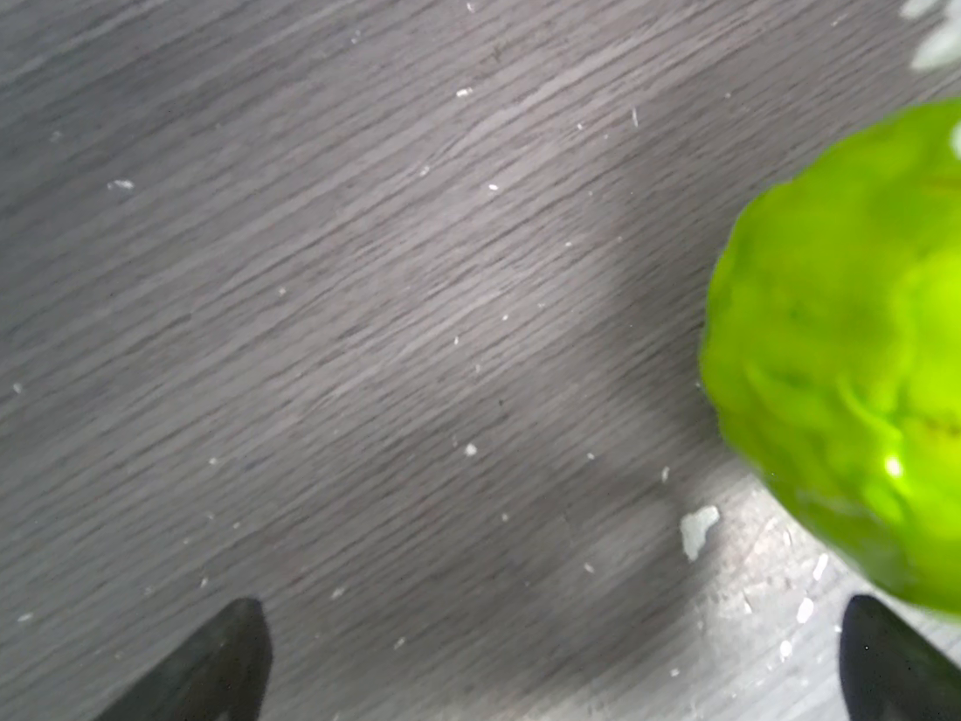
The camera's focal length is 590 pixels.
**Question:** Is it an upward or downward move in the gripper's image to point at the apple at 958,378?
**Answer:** Up.

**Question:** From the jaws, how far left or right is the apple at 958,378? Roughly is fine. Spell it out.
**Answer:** Four centimetres to the right.

